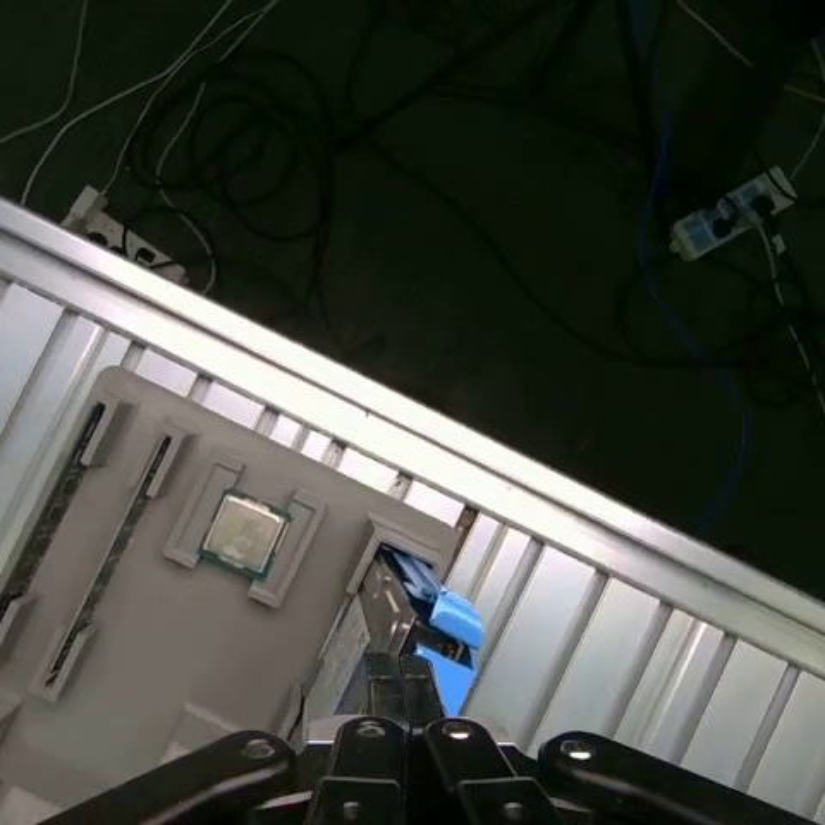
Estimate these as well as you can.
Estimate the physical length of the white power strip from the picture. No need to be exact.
25 cm
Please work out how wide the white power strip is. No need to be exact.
8 cm
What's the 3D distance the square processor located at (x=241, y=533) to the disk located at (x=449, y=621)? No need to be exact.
17 cm
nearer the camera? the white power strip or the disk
the disk
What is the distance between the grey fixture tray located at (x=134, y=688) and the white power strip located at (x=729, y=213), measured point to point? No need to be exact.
127 cm
